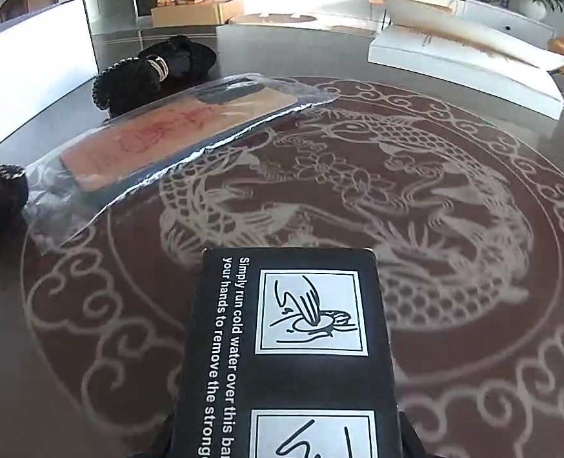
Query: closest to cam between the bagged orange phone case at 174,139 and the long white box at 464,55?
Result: bagged orange phone case
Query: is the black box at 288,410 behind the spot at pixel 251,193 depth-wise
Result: no
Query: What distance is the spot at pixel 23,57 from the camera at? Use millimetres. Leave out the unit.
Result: 302
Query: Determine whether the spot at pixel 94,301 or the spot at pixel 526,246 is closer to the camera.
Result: spot at pixel 94,301
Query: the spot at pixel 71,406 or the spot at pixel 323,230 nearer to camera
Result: spot at pixel 71,406
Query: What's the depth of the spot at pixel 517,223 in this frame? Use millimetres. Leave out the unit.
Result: 195
